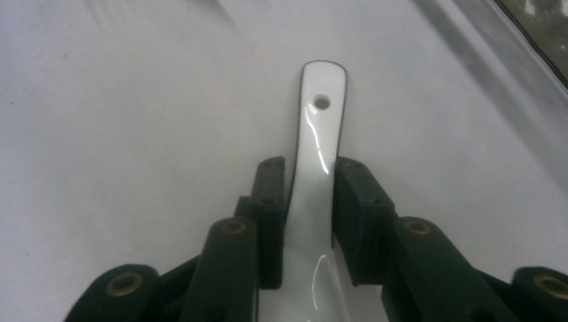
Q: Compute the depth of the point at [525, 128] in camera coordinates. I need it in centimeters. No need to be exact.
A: Its depth is about 11 centimeters.
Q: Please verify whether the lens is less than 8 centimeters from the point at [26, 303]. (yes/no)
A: No.
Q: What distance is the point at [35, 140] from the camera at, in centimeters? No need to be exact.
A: Maybe 12 centimeters.
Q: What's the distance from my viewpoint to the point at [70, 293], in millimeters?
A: It's about 114 millimeters away.
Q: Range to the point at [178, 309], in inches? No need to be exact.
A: Depth: 2 inches.
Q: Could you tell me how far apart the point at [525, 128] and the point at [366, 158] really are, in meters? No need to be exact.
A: The distance is about 0.06 meters.
